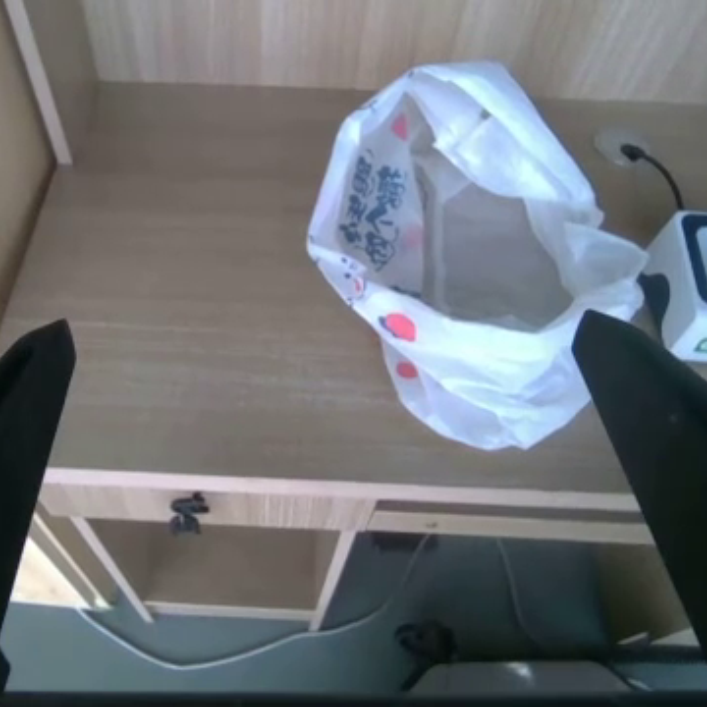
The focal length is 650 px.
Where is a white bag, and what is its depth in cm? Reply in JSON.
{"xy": [464, 254], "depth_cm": 59.0}
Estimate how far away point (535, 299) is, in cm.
55.9
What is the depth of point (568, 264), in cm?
53.0
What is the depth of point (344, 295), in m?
0.481
